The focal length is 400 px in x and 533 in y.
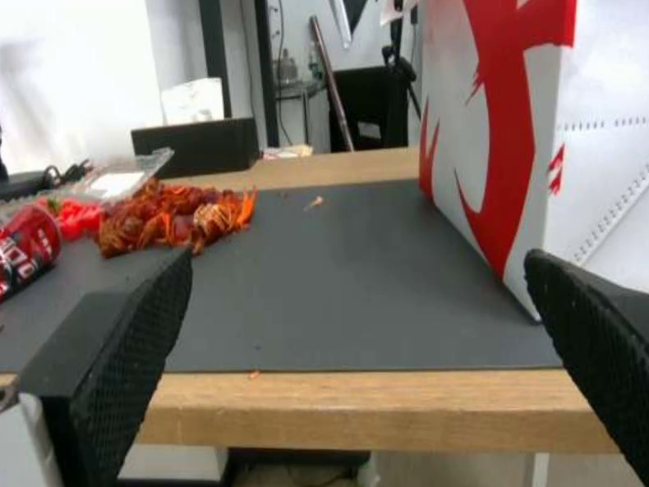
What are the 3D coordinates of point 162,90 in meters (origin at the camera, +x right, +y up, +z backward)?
(-0.363, 0.257, -0.883)

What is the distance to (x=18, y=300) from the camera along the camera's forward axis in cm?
37.3

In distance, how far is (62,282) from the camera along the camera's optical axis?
0.40 meters

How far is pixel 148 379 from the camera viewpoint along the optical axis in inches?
3.72

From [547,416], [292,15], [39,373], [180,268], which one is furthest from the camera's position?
[292,15]

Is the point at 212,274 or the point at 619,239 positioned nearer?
the point at 619,239

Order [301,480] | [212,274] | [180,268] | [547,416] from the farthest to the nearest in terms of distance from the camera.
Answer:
1. [301,480]
2. [212,274]
3. [547,416]
4. [180,268]

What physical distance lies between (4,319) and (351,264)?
307mm

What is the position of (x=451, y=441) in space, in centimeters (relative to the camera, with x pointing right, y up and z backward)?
(6.6, -7.7, -20.6)

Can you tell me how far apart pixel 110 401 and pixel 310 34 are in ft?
8.87

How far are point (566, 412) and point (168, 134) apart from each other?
756mm

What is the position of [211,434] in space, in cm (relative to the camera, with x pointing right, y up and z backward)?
(-6.5, -8.3, -23.0)

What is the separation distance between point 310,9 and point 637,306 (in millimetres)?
2700

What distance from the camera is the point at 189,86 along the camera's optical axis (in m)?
0.81

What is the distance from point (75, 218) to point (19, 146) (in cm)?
61.1

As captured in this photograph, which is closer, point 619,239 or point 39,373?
point 39,373

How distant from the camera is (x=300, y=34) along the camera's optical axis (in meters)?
2.56

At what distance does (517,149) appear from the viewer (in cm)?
26.0

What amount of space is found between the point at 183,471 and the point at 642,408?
1295mm

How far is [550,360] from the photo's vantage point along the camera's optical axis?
223 millimetres

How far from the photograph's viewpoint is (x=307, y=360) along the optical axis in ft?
0.83

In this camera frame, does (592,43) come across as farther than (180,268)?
Yes

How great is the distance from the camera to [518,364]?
22.5cm
